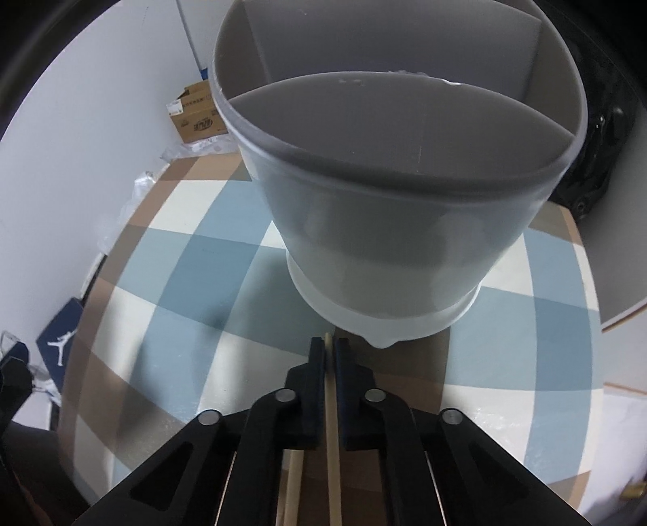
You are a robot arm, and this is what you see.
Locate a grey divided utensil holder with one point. (404,226)
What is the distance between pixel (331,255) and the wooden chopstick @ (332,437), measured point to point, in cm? Somewhere around 9.0 cm.
